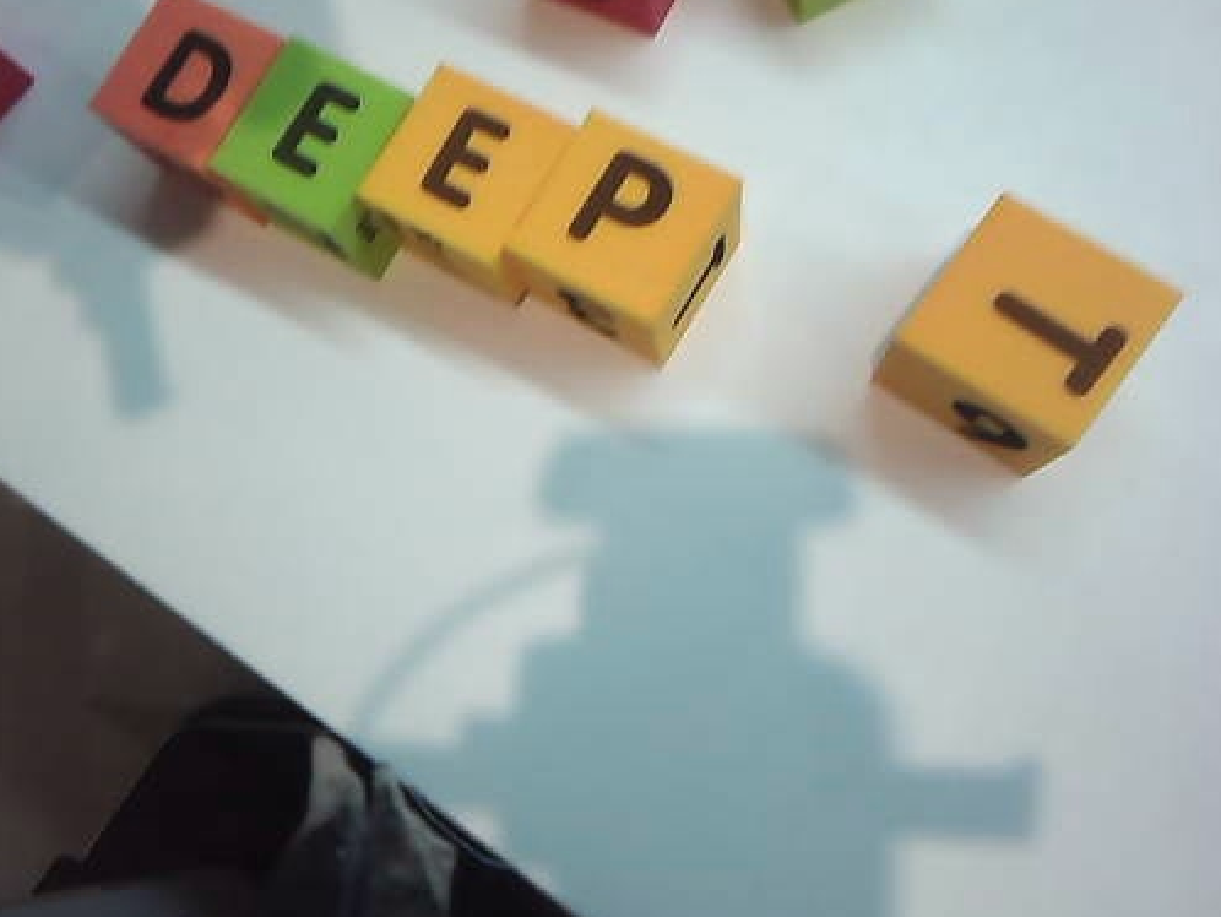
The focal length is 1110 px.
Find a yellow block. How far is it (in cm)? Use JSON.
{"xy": [457, 177], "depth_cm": 33.2}
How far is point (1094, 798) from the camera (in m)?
0.301
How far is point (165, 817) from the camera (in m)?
0.999
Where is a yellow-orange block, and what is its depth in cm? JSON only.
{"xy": [1033, 324], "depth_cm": 28.6}
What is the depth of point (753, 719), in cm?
32.4
